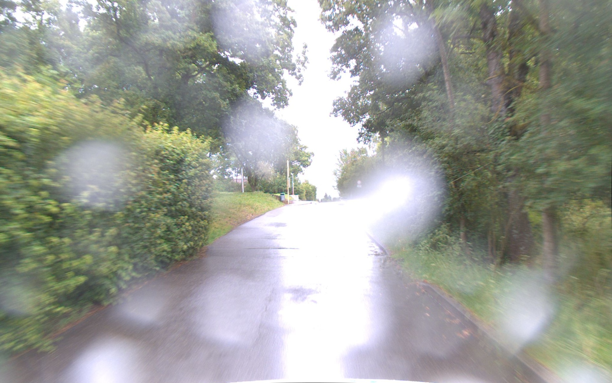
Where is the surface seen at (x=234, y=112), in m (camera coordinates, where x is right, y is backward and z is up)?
(-2.99, -20.13, 2.81)

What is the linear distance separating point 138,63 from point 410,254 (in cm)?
1152

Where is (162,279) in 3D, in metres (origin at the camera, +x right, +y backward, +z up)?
(-2.46, -8.50, -1.44)

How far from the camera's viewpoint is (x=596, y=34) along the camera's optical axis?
5.96 metres

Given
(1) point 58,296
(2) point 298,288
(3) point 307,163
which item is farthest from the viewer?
(3) point 307,163

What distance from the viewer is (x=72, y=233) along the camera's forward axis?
5.52m

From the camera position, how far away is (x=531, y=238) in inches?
352

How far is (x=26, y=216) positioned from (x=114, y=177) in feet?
6.50

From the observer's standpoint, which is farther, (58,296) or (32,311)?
(58,296)

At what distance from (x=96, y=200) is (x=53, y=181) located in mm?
1651

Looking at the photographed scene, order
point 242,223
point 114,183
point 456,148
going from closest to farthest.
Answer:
point 114,183 < point 456,148 < point 242,223

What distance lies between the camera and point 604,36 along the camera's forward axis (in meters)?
6.29

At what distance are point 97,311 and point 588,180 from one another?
5.84 meters

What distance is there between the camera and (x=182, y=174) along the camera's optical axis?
375 inches

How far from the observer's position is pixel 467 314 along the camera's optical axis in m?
6.16

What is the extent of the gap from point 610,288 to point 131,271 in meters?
6.49

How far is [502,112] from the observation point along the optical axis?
314 inches

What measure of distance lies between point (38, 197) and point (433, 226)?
26.8 ft

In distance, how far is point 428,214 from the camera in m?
10.9

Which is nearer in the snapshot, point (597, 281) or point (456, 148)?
point (597, 281)

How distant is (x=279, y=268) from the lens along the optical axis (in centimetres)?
985

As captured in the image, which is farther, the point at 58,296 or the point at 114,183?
the point at 114,183

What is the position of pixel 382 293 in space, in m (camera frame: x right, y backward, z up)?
(1.04, -7.55, -1.47)
